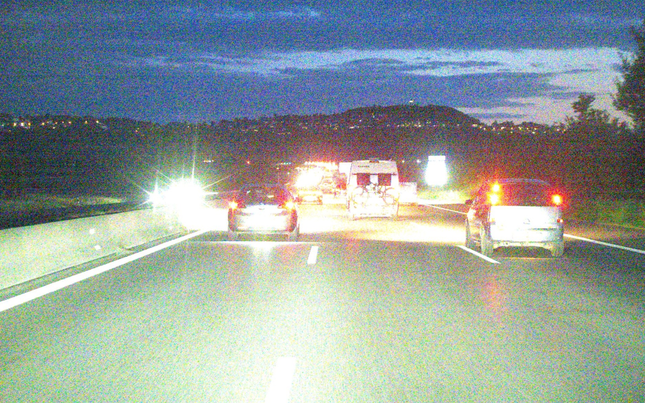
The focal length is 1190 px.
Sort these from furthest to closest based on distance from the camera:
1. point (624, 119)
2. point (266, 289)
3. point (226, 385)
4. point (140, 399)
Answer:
point (624, 119) > point (266, 289) > point (226, 385) > point (140, 399)

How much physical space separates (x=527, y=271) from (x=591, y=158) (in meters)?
52.7

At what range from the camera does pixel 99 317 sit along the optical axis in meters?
13.1

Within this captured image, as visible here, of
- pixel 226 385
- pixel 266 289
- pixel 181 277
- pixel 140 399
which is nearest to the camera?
pixel 140 399

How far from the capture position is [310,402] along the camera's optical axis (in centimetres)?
815

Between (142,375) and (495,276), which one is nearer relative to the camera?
(142,375)

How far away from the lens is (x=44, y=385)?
344 inches

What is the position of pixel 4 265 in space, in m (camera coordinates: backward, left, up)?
(-16.56, 4.44, -0.88)

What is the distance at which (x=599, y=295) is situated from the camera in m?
16.1

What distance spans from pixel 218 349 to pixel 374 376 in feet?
5.98

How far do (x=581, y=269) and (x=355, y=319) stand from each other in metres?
8.87

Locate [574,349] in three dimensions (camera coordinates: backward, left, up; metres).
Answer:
(-10.92, -2.32, -1.35)

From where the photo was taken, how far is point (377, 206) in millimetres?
45046

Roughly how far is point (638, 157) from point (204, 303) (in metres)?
49.1

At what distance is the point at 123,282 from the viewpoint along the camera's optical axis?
17531 mm

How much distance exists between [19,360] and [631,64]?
5587 cm

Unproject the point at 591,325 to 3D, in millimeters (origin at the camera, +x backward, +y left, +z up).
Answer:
(-12740, -2887, -1322)

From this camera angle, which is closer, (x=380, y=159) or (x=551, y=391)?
(x=551, y=391)

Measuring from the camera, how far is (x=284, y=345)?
11117 millimetres

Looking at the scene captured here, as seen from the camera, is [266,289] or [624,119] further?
[624,119]

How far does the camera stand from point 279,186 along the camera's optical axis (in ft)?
96.2

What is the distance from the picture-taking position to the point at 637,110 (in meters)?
62.9

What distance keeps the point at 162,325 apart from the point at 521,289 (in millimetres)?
6464
